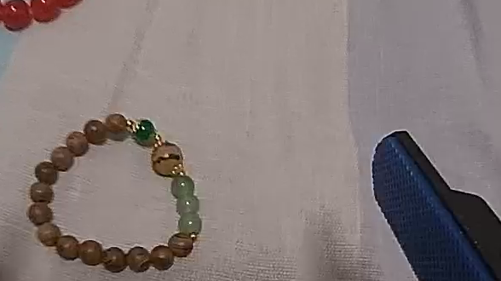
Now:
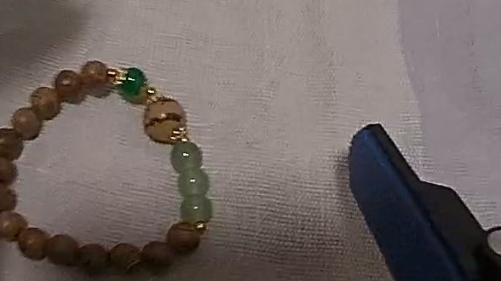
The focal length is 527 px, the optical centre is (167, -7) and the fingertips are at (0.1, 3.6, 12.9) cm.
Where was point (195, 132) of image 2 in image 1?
[189, 169]
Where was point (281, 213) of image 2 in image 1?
[253, 229]
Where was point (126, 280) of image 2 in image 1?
[138, 276]
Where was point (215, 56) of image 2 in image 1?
[205, 113]
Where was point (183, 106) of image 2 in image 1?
[181, 150]
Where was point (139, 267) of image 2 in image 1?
[148, 265]
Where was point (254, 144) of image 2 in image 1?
[234, 179]
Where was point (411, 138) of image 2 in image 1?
[352, 177]
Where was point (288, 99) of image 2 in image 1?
[259, 146]
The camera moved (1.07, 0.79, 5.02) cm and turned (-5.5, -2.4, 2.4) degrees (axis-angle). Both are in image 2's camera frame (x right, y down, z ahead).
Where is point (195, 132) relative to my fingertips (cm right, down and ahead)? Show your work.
Same point in image 1: (189, 169)
Lens distortion: too large to triangulate
Depth by eye ≈ 14.0 cm
Right of the camera = (x − centre x) × depth ÷ focal length = (195 − 167) × 14.0 ÷ 527 = 0.7 cm
Down from the camera = (y − centre y) × depth ÷ focal length = (132 − (-7)) × 14.0 ÷ 527 = 3.7 cm
Offset = (right, down, depth) − fingertips = (0.7, 3.7, 14.0) − (0.1, 3.6, 12.9) = (0.6, 0.1, 1.1) cm
Between the fingers? maybe
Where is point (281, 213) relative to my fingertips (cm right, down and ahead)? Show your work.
Same point in image 1: (253, 229)
Lens distortion: too large to triangulate
Depth by eye ≈ 12.5 cm
Right of the camera ≈ 2.9 cm
Down from the camera ≈ 5.7 cm
Offset = (right, down, depth) − fingertips = (2.9, 5.7, 12.5) − (0.1, 3.6, 12.9) = (2.8, 2.1, -0.4) cm
Between the fingers? no
